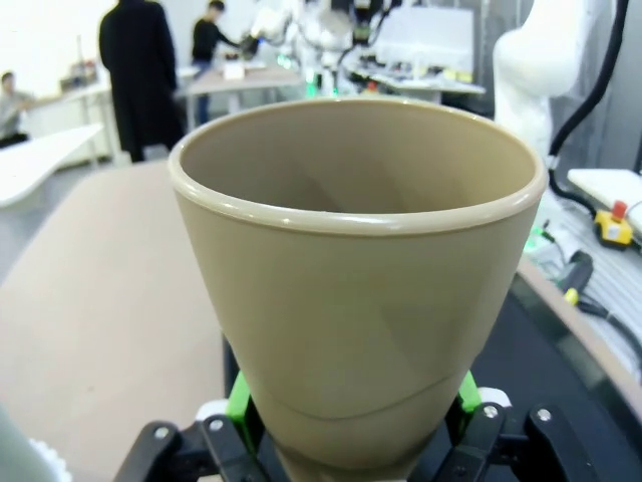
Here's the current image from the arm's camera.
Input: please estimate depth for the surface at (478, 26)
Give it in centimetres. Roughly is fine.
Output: 337
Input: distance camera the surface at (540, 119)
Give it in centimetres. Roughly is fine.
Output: 52
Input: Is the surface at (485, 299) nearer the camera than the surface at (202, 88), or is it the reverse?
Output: surface at (485, 299)
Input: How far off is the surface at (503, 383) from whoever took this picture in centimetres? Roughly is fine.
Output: 22
